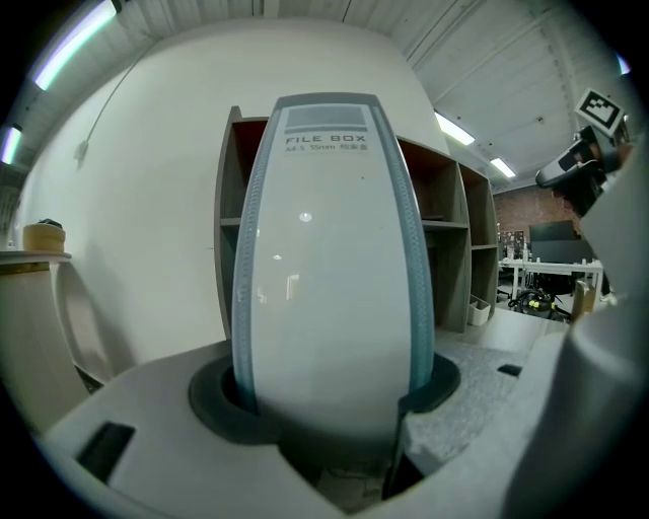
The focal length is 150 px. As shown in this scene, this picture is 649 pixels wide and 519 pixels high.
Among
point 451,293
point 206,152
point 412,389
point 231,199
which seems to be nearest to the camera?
point 412,389

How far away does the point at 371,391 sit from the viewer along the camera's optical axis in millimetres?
56

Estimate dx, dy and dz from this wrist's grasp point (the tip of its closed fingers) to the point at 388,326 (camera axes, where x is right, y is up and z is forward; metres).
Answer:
(0.021, 0.022, -0.046)

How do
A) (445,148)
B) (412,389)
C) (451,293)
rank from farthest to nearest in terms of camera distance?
(445,148), (451,293), (412,389)

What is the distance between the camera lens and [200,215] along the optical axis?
326mm

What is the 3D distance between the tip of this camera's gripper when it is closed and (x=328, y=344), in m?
0.050

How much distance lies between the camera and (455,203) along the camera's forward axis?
0.373 m

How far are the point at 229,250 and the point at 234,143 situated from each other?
22.1cm

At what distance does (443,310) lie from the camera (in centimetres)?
43.7

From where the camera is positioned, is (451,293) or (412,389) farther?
(451,293)

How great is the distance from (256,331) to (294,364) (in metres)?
0.024

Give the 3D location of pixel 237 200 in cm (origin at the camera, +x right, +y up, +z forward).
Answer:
(-18.8, 12.3, 28.6)

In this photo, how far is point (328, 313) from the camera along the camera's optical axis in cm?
6.6

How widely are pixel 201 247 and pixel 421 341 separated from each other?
1.511ft

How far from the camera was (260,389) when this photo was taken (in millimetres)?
57

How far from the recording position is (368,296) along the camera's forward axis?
0.221 ft

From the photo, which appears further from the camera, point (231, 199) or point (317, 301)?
point (231, 199)

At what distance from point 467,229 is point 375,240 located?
18.82 inches

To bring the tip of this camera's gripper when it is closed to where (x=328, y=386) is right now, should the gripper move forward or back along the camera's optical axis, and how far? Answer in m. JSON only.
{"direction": "back", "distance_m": 0.052}

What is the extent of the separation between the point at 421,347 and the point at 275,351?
0.069 m

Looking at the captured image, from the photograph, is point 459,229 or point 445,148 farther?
point 445,148

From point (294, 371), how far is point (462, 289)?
0.531 m

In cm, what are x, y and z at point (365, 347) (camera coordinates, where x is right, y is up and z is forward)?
(1.8, -4.0, 6.2)

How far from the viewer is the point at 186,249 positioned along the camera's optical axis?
318 mm

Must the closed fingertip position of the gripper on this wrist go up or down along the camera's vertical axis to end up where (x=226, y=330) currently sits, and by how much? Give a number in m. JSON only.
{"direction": "down", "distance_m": 0.070}

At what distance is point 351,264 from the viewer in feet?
0.233

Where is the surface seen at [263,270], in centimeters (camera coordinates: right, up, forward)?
(-3.1, -0.6, 7.1)
